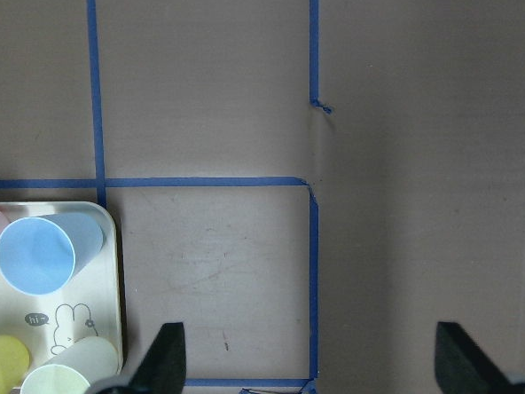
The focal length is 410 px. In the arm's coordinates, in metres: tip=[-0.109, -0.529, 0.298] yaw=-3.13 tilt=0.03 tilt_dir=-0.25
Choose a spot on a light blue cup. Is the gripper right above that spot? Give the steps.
Light blue cup: pixel (43, 251)
Going straight down, the gripper lands at: (300, 207)
Gap right in the picture: about -0.275 m
Gap up in the picture: about -0.040 m
Picture right, in the arm's axes = (cos(yaw), sin(yaw)) = (cos(-3.13), sin(-3.13)) = (-1.000, -0.012)
Picture up, in the arm's axes = (-sin(yaw), cos(yaw)) = (0.012, -1.000)
Move = gap right * picture right + gap up * picture up = -0.275 * (-1.000, -0.012) + (-0.040) * (0.012, -1.000) = (0.275, 0.043) m
New position = tip + move = (-0.109, -0.529) + (0.275, 0.043) = (0.166, -0.486) m
Distance to move = sqrt(0.275^2 + 0.043^2) = 0.278 m
Lined up (within 0.02 m)? 0.278 >= 0.02, so no
